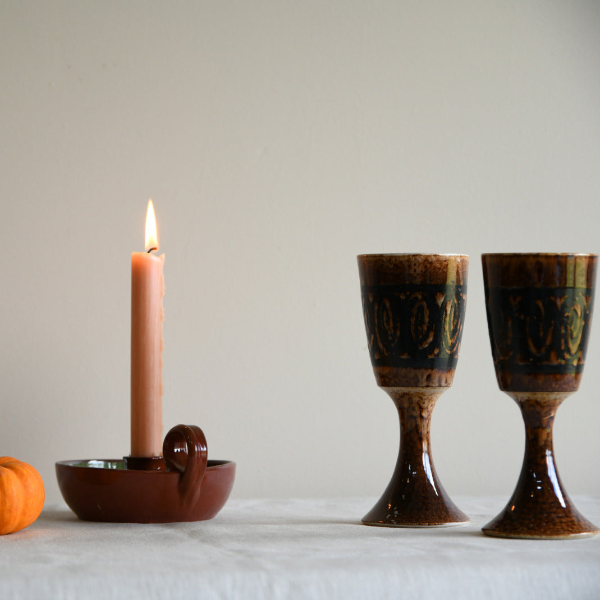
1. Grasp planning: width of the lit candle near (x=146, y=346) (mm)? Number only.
21
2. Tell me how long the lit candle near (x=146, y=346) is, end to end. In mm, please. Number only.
174
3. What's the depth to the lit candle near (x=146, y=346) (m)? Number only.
0.80
